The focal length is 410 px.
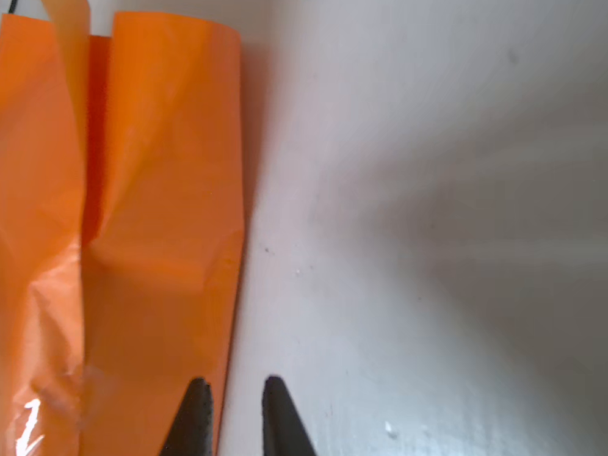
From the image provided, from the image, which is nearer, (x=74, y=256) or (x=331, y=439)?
(x=74, y=256)

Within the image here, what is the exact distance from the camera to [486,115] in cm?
10.4

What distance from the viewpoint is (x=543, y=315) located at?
0.103 m

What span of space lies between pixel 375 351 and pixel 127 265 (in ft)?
0.258

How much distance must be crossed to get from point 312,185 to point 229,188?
0.029 m

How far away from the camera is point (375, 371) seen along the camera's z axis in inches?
5.21

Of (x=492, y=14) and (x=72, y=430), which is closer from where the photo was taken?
(x=492, y=14)

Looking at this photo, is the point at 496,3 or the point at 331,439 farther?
the point at 331,439

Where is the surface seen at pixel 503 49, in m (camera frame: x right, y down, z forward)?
(0.045, -0.039, 0.099)

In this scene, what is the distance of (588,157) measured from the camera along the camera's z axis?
9.3cm

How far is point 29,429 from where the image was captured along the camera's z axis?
4.95 inches

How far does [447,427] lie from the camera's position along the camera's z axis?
0.393 ft

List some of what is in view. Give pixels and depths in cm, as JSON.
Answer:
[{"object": "paper", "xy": [132, 220], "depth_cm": 12.0}]

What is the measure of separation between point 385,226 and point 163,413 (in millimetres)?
99

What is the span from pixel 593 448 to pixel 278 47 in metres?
0.127

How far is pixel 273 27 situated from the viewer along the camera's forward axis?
0.467 ft

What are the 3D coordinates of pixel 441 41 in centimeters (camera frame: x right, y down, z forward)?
(3.4, -4.5, 10.7)

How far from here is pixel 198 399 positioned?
0.088 m
